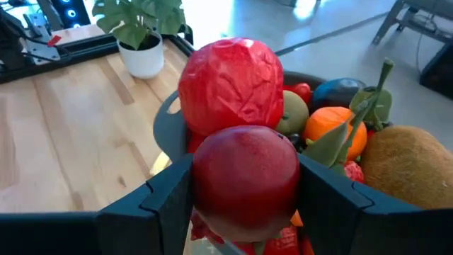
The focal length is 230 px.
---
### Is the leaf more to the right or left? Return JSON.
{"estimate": "left"}

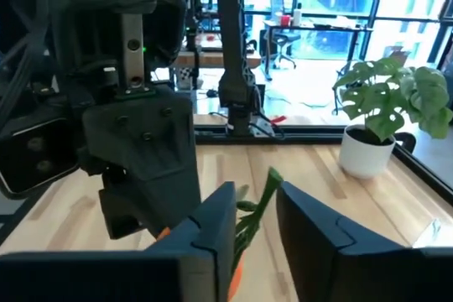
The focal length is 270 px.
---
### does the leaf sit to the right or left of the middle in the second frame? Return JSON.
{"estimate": "right"}

